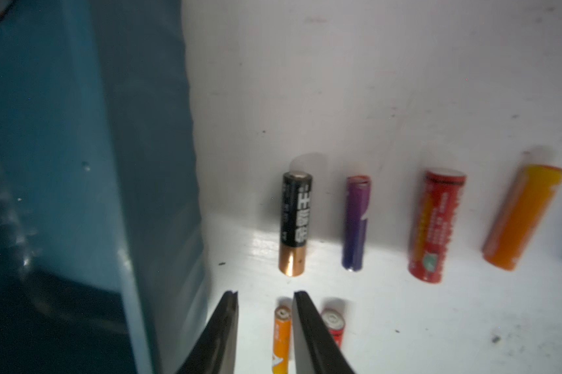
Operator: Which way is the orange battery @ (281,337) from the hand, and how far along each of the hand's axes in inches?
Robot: Move 0.5 inches to the right, 1.7 inches down and 0.5 inches forward.
